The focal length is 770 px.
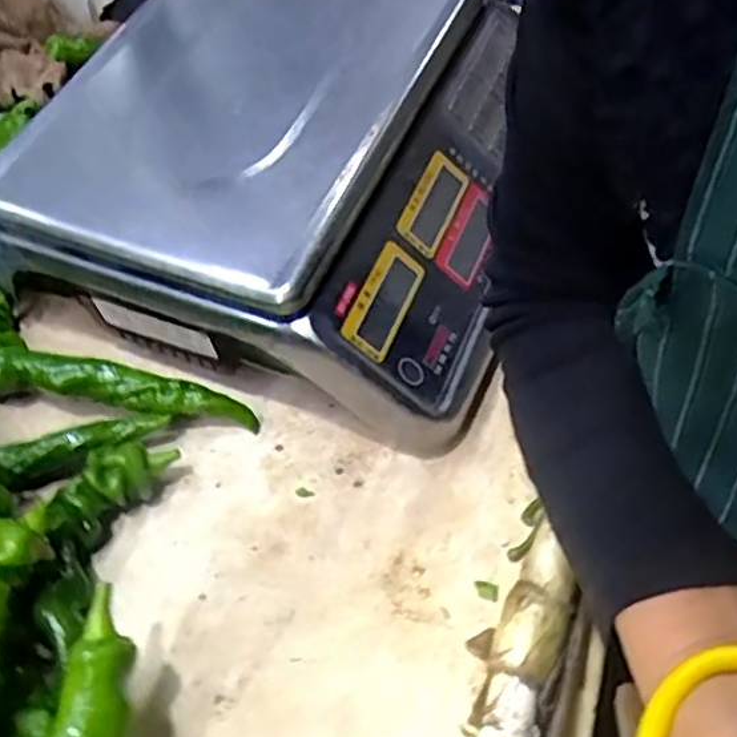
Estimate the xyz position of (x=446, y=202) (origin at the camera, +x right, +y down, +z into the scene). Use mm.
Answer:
(51, -108, 502)

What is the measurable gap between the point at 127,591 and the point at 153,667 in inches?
1.80

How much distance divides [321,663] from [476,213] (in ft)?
0.972

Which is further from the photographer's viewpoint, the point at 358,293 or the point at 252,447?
the point at 252,447

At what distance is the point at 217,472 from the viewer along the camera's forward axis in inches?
18.99

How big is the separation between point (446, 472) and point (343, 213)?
0.169m

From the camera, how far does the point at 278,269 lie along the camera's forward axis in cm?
41.2

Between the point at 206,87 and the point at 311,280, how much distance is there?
0.204 meters

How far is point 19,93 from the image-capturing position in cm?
62.8

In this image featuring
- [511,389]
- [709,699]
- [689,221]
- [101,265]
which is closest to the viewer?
[689,221]

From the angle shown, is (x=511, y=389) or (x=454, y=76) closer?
(x=511, y=389)

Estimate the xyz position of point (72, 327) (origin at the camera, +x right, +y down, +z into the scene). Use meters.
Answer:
(-0.212, -0.029, 0.546)

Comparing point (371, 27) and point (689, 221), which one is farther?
point (371, 27)

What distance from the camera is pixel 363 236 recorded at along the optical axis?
0.451m

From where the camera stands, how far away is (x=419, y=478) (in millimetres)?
475

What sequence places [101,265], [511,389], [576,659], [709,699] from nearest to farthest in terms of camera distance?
[709,699]
[511,389]
[576,659]
[101,265]

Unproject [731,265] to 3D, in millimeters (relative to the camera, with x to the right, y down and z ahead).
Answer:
(97, -28, 208)

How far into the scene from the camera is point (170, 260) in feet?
1.392

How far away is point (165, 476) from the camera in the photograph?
1.564 ft

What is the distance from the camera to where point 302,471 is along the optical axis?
18.90 inches

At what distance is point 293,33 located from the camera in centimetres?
55.1

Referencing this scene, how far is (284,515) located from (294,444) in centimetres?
4.8

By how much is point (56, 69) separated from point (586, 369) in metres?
0.526
